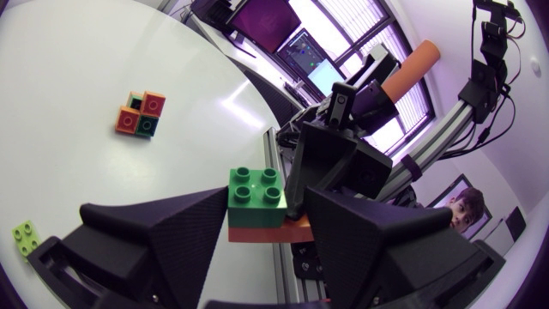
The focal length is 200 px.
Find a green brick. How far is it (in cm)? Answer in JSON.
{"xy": [258, 206], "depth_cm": 9.8}
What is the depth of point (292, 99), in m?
1.529
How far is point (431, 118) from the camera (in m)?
2.816
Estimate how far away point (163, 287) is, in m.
0.048
